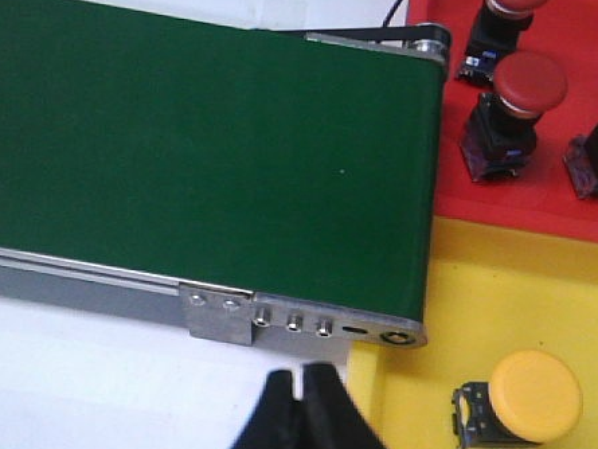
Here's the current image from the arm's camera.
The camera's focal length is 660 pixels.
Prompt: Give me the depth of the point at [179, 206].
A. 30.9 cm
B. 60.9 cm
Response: A

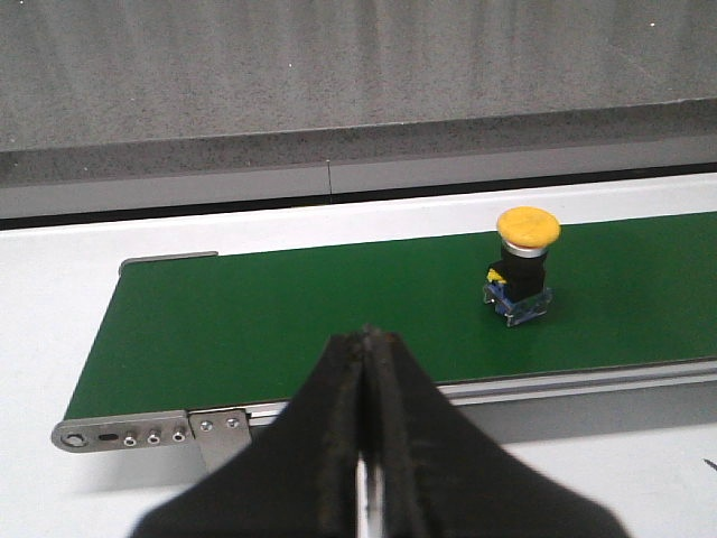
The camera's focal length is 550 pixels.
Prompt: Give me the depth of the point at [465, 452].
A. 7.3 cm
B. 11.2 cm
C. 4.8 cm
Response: A

